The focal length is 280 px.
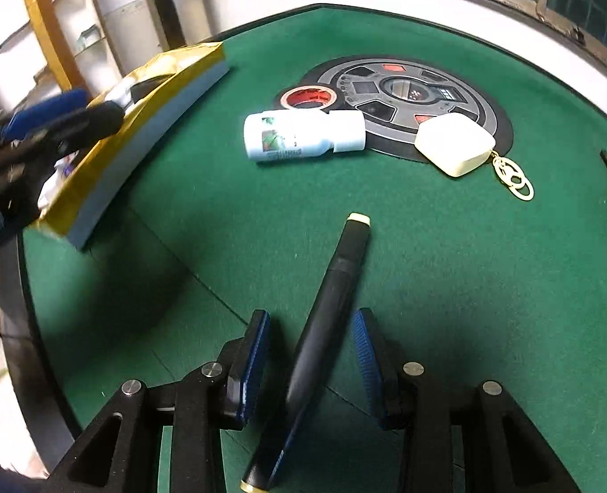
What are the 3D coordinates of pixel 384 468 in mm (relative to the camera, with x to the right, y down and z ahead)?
(36, 99, 89)

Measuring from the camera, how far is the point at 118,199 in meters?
0.190

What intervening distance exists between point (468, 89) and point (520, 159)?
123mm

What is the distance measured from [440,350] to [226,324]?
0.107 metres

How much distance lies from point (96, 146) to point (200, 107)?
0.433 feet

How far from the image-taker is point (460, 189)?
163 millimetres

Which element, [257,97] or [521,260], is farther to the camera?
[257,97]

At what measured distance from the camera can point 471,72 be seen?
269 millimetres

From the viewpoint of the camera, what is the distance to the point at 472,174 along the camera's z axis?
6.66 inches

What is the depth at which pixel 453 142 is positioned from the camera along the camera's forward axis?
0.158 m

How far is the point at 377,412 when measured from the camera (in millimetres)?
69

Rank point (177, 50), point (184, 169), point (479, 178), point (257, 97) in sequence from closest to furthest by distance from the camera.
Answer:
point (479, 178)
point (184, 169)
point (257, 97)
point (177, 50)

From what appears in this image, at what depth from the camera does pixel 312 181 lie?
0.577 ft

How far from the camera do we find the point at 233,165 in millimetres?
192

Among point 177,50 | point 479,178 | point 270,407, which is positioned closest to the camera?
point 270,407

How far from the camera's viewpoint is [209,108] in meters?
0.246

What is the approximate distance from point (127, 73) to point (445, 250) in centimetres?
217.0

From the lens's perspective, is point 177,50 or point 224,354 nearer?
point 224,354

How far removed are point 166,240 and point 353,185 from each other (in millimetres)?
126

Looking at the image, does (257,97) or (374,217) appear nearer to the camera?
(374,217)

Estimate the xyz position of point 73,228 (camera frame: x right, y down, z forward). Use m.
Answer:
(-0.169, -0.014, 0.149)

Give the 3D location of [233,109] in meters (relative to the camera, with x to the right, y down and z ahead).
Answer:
(-0.069, -0.133, 0.238)

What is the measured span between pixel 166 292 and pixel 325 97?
0.640 ft
